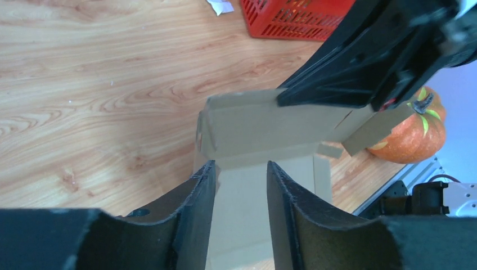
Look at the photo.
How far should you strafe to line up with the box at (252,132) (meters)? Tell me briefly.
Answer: Roughly 0.012 m right.
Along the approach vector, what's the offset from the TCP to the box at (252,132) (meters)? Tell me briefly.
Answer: 0.095 m ahead.
